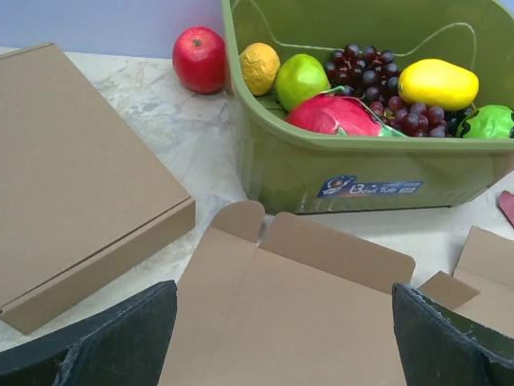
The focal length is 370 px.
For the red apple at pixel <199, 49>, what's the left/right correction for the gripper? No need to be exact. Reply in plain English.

Compared with the fingertips, the red apple at pixel <199, 49> sits off to the side by 12 centimetres left.

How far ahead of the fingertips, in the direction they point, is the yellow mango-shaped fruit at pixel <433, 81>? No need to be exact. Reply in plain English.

The approach depth from the fingertips to the yellow mango-shaped fruit at pixel <433, 81> is about 36 centimetres.

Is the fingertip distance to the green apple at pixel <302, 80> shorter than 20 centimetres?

No.

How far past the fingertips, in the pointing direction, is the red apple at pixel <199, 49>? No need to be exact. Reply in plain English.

The remaining forward travel before the fingers are even with the red apple at pixel <199, 49> is 39 centimetres.

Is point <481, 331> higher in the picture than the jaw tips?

No.

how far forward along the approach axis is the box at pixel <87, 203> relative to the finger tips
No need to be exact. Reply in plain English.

Along where the gripper points, the separation between its tips and the box at pixel <87, 203> is 16 centimetres.

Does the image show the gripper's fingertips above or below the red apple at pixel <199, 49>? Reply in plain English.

In the image, the gripper's fingertips are below the red apple at pixel <199, 49>.

